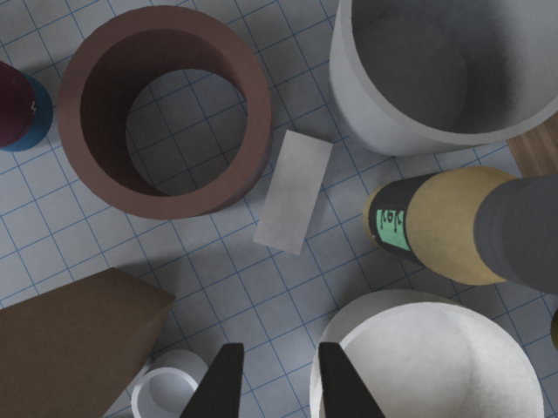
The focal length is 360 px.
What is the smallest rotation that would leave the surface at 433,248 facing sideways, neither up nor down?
~18 deg
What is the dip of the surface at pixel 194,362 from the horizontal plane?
~90 deg
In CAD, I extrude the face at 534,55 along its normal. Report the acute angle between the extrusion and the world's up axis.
~87 deg
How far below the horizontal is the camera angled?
~89 deg
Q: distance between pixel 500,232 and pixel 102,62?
~172 mm
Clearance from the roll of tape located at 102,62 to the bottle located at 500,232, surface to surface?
~61 mm
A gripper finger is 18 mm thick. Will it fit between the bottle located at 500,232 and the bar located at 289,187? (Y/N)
Y
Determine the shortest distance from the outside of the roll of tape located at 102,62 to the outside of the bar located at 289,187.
~5 mm
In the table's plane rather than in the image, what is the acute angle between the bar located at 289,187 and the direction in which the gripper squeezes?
~72 deg
